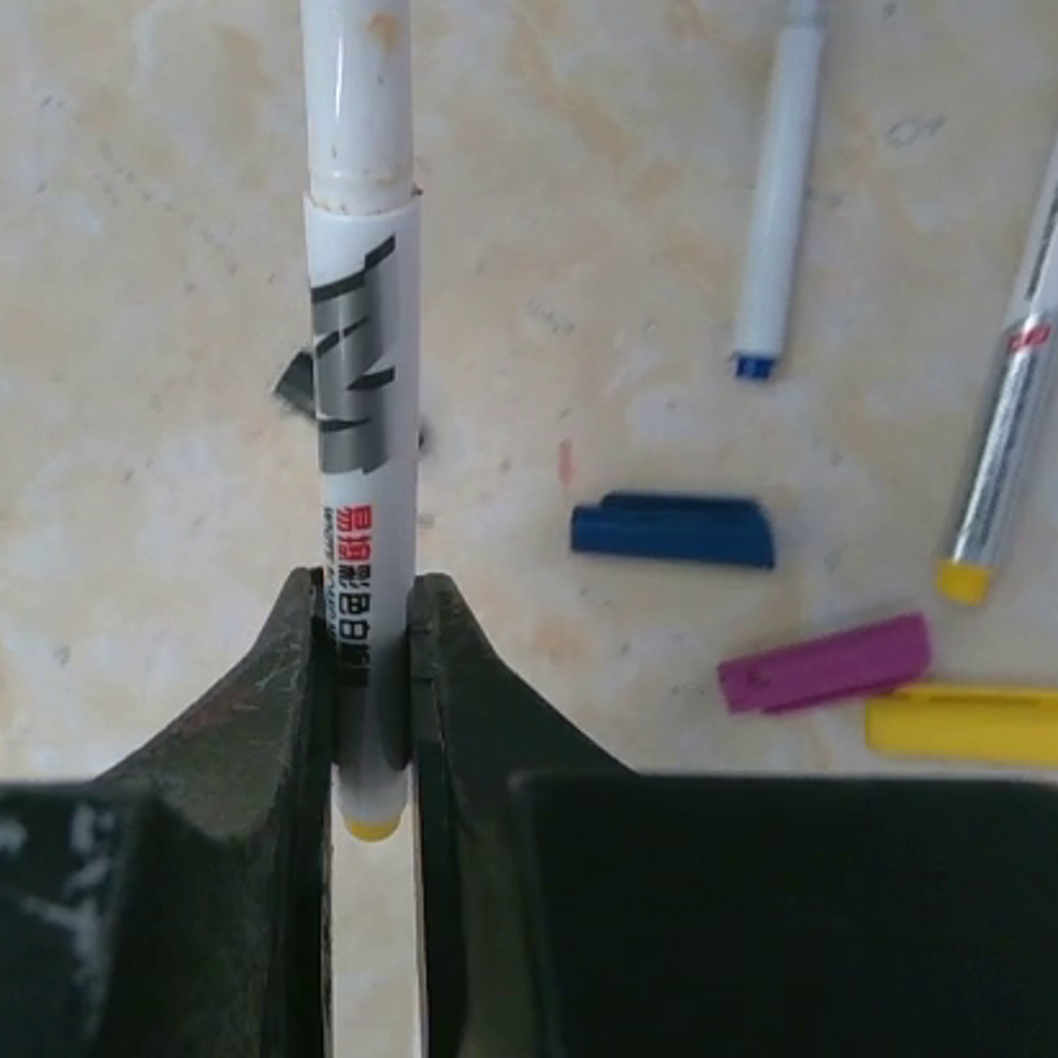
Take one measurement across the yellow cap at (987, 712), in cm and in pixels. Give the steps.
Physical span ≈ 1.5 cm
Edge pixels: (984, 760), (989, 686)
Span in pixels = √((989 − 984)² + (760 − 686)²) = 74 px
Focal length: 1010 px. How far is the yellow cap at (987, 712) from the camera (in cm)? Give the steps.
Depth = focal length × physical span ÷ span in pixels = 1010 × 1.5 ÷ 74 = 20.5 cm
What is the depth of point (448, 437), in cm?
22.9
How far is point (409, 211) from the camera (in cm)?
9.2
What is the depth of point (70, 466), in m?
0.253
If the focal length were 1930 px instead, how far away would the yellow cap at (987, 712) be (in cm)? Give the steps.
Depth = focal length × physical span ÷ span in pixels = 1930 × 1.5 ÷ 74 = 39.1 cm
